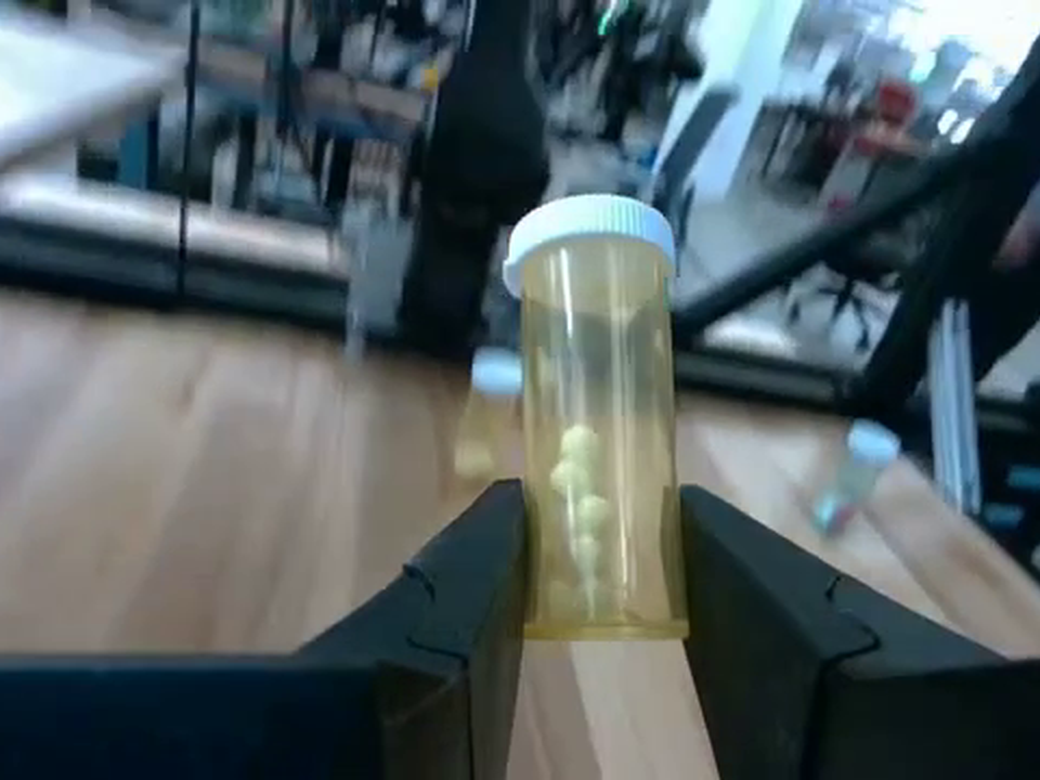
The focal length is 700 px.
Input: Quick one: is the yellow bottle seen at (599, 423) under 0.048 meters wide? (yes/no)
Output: Yes
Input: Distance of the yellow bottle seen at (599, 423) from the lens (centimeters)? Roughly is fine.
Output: Its depth is about 11 centimeters.
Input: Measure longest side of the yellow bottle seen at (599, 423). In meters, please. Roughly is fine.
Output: 0.07 meters.
